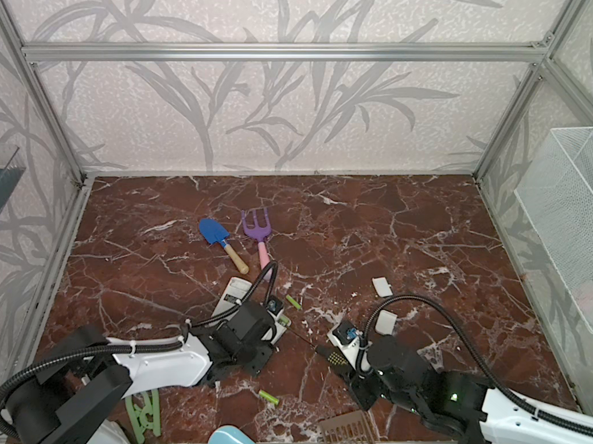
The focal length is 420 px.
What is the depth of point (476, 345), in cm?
92.4
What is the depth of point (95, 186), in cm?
123.5
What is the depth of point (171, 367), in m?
0.561
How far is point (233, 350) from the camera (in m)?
0.697
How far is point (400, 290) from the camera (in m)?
1.005
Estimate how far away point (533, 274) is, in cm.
107.0
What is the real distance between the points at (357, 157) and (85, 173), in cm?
82.1
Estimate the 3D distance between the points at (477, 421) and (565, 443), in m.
0.093
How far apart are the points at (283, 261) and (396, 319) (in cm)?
29.6
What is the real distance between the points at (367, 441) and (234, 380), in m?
0.280
